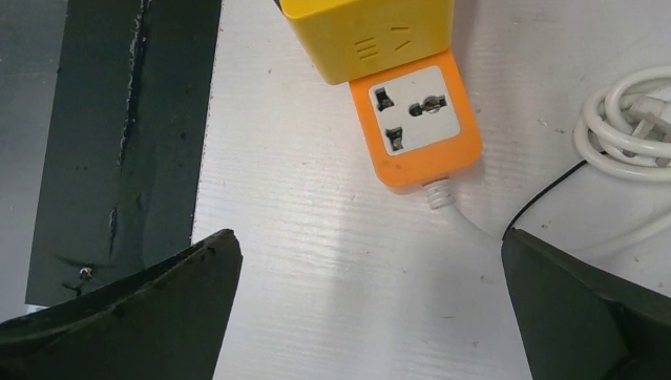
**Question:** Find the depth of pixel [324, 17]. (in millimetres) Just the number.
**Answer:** 153

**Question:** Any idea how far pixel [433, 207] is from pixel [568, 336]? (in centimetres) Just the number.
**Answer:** 14.7

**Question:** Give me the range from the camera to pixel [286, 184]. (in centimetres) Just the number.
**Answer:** 28.1

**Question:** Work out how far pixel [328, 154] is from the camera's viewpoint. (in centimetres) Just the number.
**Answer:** 27.3

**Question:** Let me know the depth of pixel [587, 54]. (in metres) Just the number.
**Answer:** 0.229

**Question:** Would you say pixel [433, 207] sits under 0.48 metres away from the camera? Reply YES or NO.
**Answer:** YES

